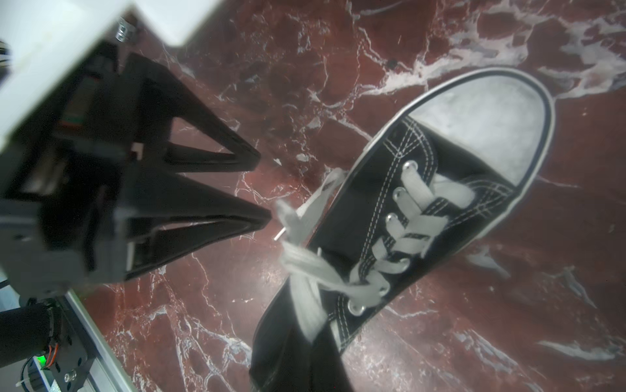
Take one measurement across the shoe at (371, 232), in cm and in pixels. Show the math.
True span ≈ 24.8 cm
Opposite edges: (252, 363), (519, 71)
Span in pixels = √((519 - 252)² + (363 - 71)²) = 396 px
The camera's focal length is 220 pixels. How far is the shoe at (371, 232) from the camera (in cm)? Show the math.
Distance from the camera = focal length · true span / span in pixels = 220 · 24.8 / 396 = 13.8 cm
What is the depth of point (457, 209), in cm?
12.1
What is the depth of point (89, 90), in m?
0.092
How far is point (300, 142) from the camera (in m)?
0.211
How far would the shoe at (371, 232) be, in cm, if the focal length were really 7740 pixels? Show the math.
Distance from the camera = focal length · true span / span in pixels = 7740 · 24.8 / 396 = 484.7 cm
